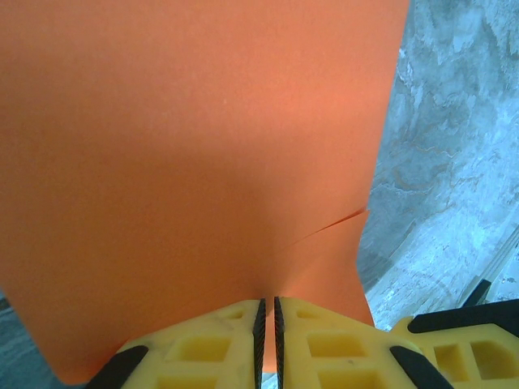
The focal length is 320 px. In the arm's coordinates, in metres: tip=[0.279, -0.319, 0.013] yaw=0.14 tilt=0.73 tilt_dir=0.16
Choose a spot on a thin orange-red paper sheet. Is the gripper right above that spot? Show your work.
Thin orange-red paper sheet: pixel (184, 139)
Where the gripper would land: (261, 308)
Error right in the image ≈ -0.019 m
Error up in the image ≈ 0.055 m
Image right, in the arm's axes = (cos(yaw), sin(yaw)) = (cos(0.14), sin(0.14)) = (0.990, 0.140)
Image up, in the arm's axes = (-sin(yaw), cos(yaw)) = (-0.140, 0.990)
Move = error right × image right + error up × image up = -0.019 × (0.990, 0.140) + 0.055 × (-0.140, 0.990) = (-0.027, 0.052) m
Target = tip + move = (0.279, -0.319) + (-0.027, 0.052) = (0.252, -0.267) m
Length of the move = √((-0.027)² + 0.052²) = 0.059 m
Lined up (within 0.02 m)? 0.059 ≥ 0.02, so no
